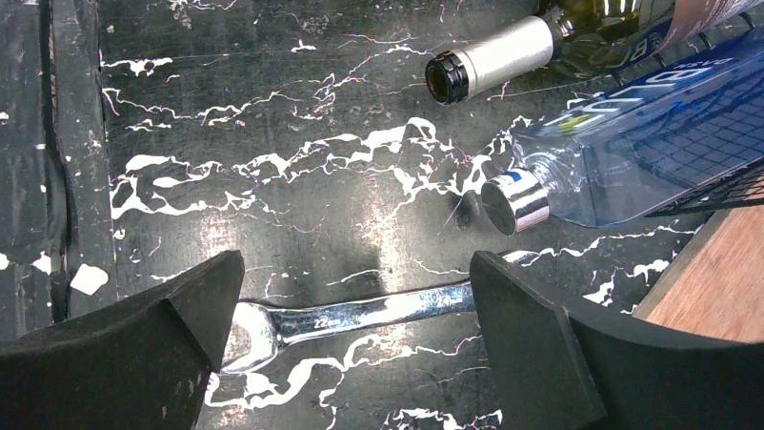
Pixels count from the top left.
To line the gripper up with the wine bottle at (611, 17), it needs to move 14.4 centimetres to the right.
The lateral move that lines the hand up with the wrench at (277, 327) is 5.0 centimetres to the left.
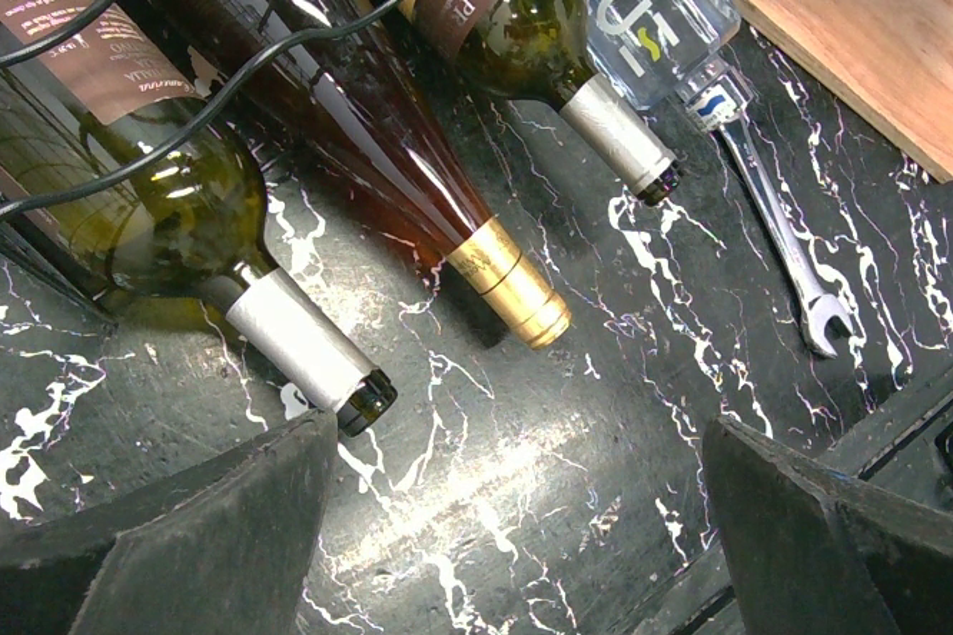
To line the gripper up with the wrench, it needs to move 20.9 centimetres to the right.
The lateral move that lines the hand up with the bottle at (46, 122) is 15.1 centimetres to the left.
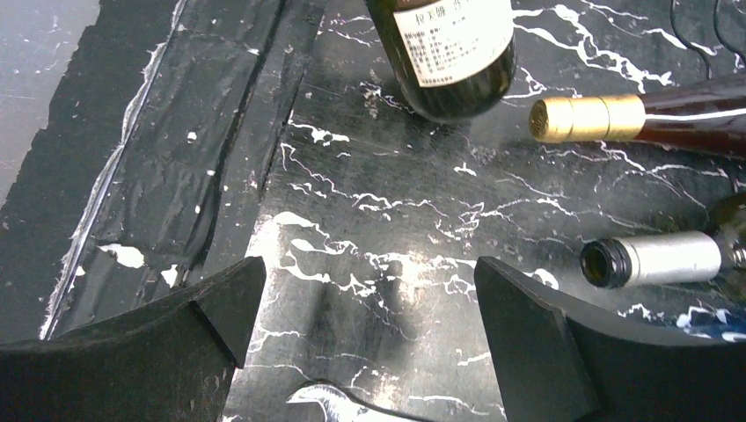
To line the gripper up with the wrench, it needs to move 1.4 centimetres to the left.
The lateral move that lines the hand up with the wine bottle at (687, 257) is 17.9 centimetres to the right.
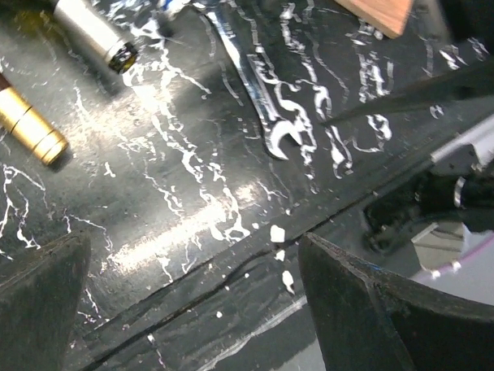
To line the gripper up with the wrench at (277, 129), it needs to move 9.2 centimetres to the right.
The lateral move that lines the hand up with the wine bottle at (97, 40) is 7.9 centimetres to the left.
